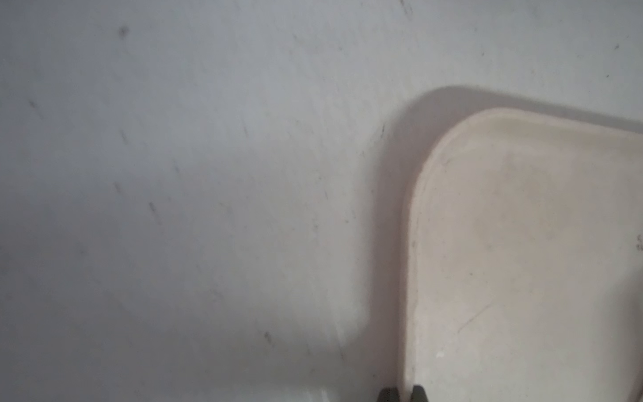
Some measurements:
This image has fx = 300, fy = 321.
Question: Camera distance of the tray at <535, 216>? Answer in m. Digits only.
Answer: 0.100

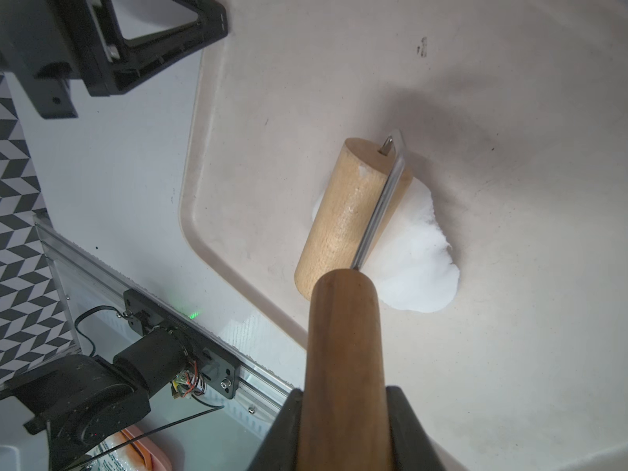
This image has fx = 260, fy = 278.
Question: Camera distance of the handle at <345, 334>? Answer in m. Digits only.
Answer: 0.083

